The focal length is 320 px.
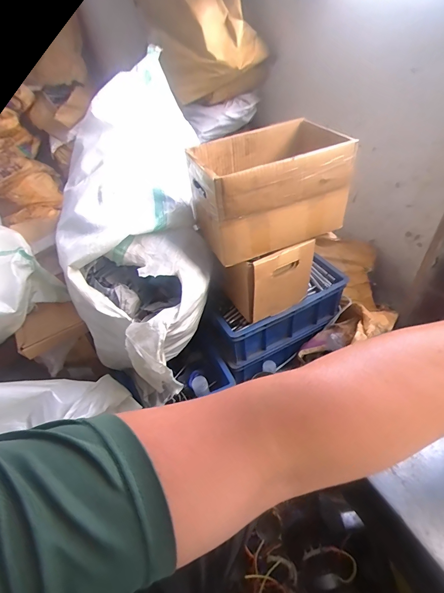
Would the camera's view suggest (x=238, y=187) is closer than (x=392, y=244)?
Yes

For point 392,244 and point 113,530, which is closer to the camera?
point 113,530

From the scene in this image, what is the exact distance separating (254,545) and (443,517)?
0.46 metres

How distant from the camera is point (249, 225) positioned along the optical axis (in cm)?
63.8

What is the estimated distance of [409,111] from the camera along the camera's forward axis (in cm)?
92.5

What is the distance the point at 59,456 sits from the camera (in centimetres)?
18.9

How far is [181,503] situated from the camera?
185mm

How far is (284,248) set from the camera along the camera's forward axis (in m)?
0.73

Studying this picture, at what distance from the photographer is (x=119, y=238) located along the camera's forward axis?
64.1 cm

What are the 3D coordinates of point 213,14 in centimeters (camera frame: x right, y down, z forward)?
(-2.8, -90.0, 102.3)

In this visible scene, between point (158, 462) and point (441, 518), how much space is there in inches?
15.93

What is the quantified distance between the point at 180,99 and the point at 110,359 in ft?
3.21

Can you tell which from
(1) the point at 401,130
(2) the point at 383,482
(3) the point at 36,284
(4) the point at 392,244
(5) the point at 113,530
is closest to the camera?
(5) the point at 113,530

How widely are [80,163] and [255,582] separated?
0.97 m

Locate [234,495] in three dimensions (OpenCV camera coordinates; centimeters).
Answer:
(0.8, 12.3, 19.9)

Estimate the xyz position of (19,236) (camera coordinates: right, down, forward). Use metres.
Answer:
(-0.578, -0.171, 0.912)

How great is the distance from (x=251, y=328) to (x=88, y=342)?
0.47m

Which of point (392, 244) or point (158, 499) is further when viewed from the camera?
point (392, 244)

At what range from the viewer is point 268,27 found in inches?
44.32

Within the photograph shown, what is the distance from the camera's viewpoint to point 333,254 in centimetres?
114.2

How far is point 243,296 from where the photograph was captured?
0.79 metres

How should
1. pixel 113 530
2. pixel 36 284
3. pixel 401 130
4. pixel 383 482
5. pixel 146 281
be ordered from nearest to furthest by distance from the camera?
pixel 113 530, pixel 383 482, pixel 146 281, pixel 36 284, pixel 401 130

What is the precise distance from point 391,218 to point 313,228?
546 millimetres
